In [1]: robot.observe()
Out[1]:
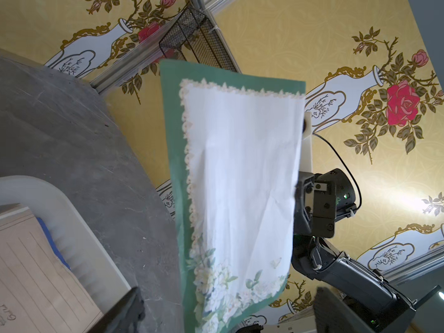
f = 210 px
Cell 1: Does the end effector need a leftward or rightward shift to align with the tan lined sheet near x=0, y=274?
left
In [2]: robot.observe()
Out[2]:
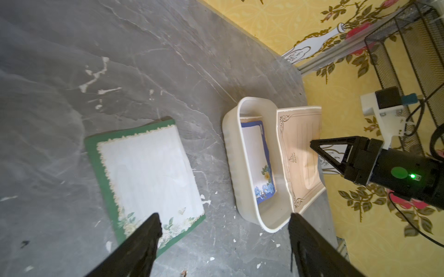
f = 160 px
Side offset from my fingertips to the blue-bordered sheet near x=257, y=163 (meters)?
right by 0.079
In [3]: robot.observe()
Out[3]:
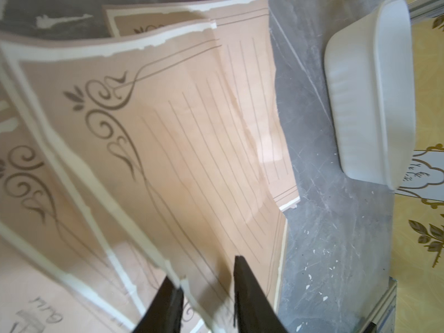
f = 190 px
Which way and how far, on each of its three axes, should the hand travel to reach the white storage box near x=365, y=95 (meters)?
right by 0.204, up by 0.051, forward by 0.186
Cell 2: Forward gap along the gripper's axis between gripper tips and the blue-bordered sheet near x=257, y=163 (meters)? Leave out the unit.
0.231
